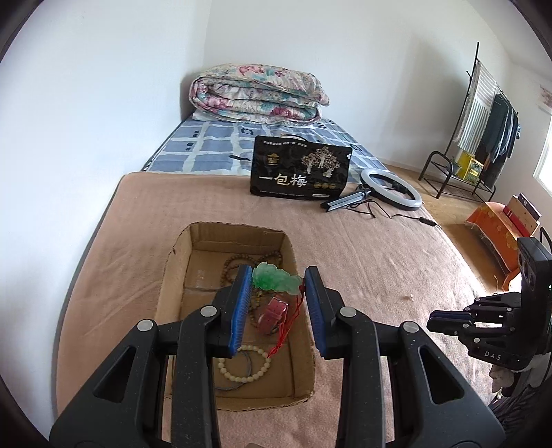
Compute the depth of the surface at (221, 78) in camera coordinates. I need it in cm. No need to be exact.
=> I'd estimate 84 cm.
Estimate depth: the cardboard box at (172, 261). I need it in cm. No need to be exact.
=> About 27 cm from the camera.
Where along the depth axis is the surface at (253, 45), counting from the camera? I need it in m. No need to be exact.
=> About 1.11 m from the camera.
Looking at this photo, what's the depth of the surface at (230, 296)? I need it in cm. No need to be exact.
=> Its depth is about 9 cm.
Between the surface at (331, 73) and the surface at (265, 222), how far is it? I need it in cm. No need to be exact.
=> I'd say 147 cm.
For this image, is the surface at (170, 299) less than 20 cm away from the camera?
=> No.
